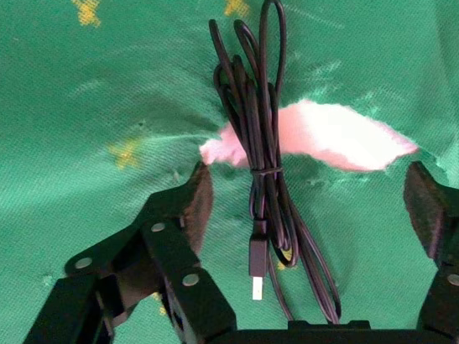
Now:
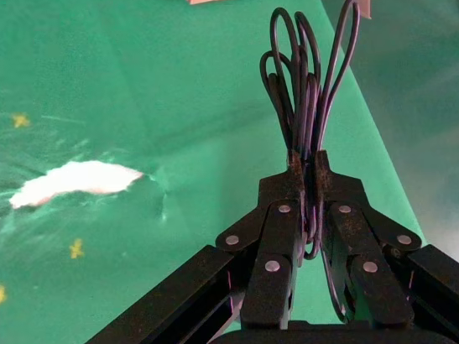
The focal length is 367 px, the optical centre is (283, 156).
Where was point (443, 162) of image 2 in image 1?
out of view
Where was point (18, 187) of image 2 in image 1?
[215, 129]
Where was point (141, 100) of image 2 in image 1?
[449, 0]
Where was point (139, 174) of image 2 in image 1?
[413, 147]
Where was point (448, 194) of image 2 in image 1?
out of view
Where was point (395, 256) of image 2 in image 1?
on the gripper
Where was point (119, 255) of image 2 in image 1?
[350, 282]
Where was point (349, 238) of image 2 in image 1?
on the gripper
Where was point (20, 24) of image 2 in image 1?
out of view
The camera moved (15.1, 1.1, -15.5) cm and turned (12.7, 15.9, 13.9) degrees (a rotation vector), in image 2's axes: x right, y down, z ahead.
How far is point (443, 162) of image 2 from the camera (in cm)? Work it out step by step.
Match in image 1: out of view, so can't triangulate
Depth ≈ 83.3 cm
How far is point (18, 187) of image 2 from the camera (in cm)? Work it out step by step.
Match in image 1: (215, 129)
Lens distortion: small
Without the rotation = (215, 129) rotated by (-12.7, -15.9, -13.9) degrees = (105, 245)
Parallax in x = 105 - 18 = 87 px
Pixels from centre = 105 - 283 = -178 px
Depth = (focal length * move right - pixels from centre * move ahead) / parallax = (367 * 15.1 - (-178) * (-15.5)) / 87 = (5541.7 - 2759) / 87 = 2782.7 / 87 = 32.0 cm
